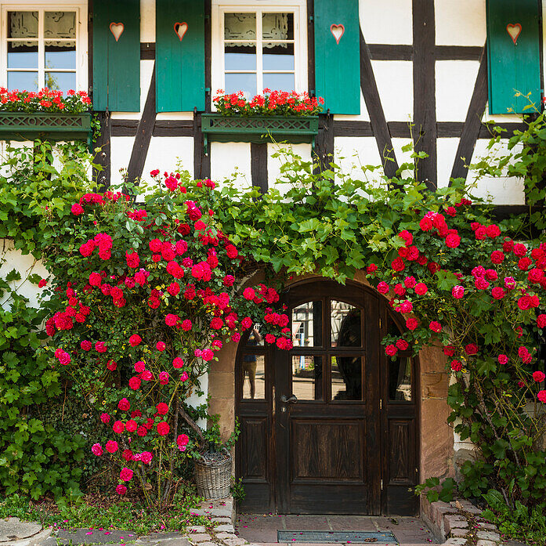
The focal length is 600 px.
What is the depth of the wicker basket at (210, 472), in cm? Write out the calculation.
Edge pixels: (213, 452), (213, 499)
True size ~ 38.2 cm
Size in pixels = 499 - 452 = 47 px
Distance = focal length * true size / size in pixels = 600 * 38.2 / 47 = 487.7 cm
